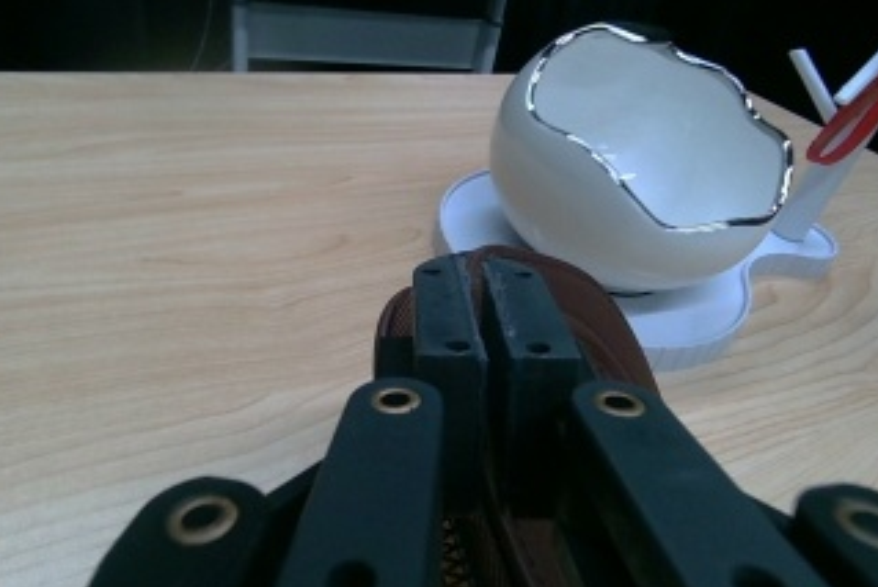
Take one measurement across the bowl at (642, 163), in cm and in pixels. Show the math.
True span: about 12.4 cm
Opposite edges: (505, 94), (766, 230)
Apparent span = sqrt((766 - 505)^2 + (230 - 94)^2) = 294 px
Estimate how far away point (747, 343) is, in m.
0.297
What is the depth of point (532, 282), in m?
0.099
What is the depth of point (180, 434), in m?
0.206
